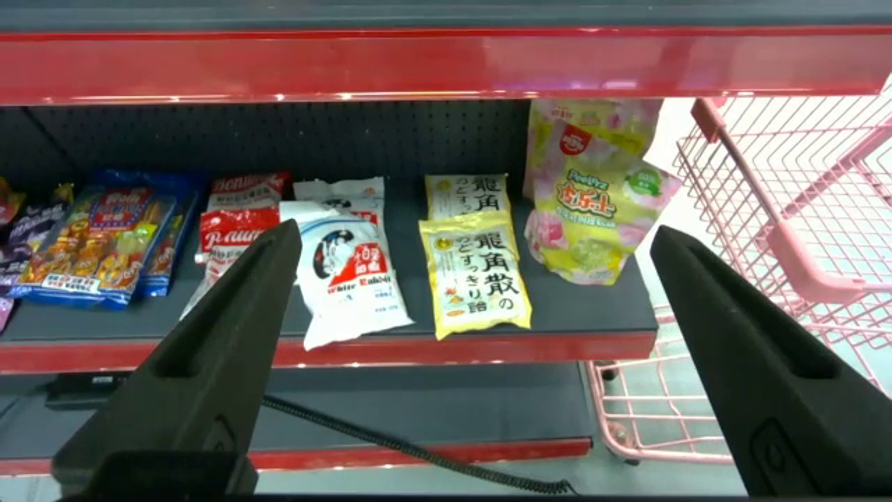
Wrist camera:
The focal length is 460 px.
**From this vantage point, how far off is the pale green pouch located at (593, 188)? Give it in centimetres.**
Roughly 54.6 centimetres.

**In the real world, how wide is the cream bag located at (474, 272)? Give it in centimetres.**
Somewhere near 12.4 centimetres.

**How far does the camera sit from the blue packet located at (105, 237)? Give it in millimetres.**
About 634 millimetres.

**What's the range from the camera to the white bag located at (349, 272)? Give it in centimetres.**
Depth: 58.3 centimetres.

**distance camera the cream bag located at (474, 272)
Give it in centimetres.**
Close to 61.7 centimetres.

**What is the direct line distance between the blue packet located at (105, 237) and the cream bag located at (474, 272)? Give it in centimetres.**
About 51.9 centimetres apart.

